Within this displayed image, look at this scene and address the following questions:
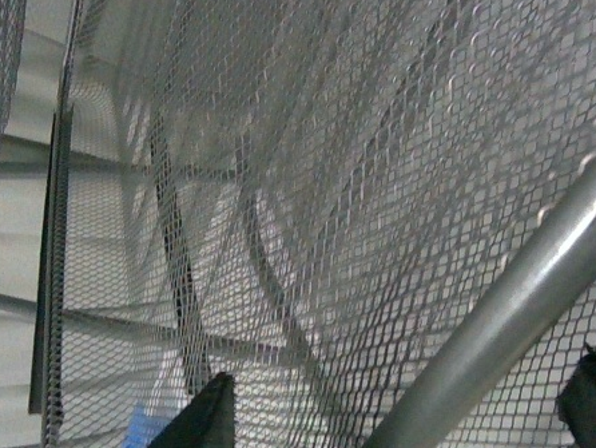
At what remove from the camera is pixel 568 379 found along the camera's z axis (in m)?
0.099

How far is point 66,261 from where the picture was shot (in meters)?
0.249

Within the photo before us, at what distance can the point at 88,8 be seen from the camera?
337mm

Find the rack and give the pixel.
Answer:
(442, 131)

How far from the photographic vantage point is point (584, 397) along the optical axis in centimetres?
8.9
